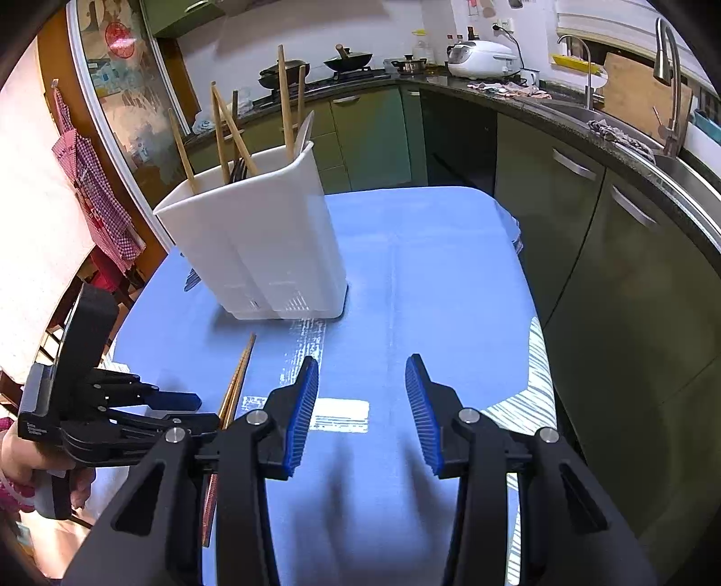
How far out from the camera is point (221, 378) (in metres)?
0.253

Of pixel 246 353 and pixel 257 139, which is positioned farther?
pixel 257 139

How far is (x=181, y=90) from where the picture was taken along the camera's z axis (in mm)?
1152

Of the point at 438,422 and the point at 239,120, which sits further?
the point at 239,120

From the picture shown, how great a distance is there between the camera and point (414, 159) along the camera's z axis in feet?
4.948

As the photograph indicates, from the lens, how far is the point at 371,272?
1.008 feet

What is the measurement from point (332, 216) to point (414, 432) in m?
0.319

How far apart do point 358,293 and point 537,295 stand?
2.372 feet

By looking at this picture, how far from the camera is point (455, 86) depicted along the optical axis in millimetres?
746

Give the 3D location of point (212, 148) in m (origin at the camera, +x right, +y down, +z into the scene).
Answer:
(-0.825, -0.846, 1.249)

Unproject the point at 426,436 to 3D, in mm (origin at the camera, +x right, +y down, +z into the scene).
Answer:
(22, 45, 80)

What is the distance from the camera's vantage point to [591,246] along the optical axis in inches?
17.80

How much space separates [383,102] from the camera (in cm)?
127.0

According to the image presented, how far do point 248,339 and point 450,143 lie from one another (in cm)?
110.2

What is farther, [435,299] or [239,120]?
[239,120]

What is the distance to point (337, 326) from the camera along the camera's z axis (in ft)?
0.884

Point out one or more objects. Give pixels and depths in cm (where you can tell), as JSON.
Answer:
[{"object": "table", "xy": [450, 270], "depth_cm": 28.7}, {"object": "sink", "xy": [692, 180]}, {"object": "holder", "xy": [257, 248], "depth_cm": 20.5}, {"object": "red chair", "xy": [108, 270]}]

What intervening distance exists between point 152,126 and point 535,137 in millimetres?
1651
